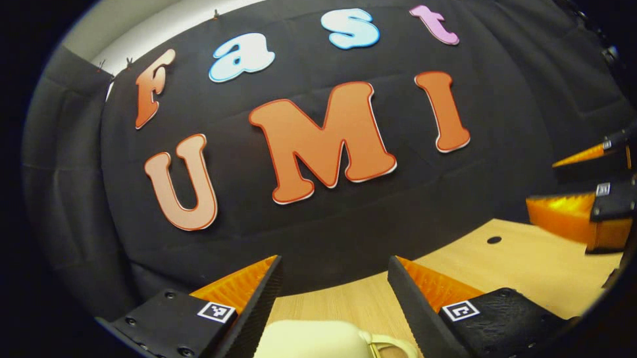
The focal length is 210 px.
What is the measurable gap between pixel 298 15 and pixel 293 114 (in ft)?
1.521

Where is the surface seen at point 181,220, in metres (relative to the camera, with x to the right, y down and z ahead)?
(-0.479, 0.170, 0.610)

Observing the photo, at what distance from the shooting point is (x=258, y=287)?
9.9cm

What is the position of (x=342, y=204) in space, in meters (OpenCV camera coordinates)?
(0.070, 0.087, 0.611)

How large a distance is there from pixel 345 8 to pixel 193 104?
682 millimetres

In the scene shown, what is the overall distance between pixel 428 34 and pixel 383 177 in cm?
66.2

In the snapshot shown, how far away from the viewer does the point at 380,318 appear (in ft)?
1.385

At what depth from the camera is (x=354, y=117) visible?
570mm

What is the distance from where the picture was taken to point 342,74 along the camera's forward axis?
0.566 m

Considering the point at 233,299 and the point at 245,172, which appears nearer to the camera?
the point at 233,299

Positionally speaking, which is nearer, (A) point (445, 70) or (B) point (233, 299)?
(B) point (233, 299)

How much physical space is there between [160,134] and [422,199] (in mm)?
943

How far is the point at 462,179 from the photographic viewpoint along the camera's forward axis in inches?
23.86

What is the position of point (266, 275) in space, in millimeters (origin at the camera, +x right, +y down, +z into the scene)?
(-33, 69, 117)

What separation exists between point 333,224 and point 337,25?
2.486 ft

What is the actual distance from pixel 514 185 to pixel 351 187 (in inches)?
28.39

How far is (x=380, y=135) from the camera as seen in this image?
22.99 inches

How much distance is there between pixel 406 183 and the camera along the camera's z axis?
0.605 m

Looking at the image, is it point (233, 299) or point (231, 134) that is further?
point (231, 134)

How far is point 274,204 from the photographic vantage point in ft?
1.982

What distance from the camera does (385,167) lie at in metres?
0.592
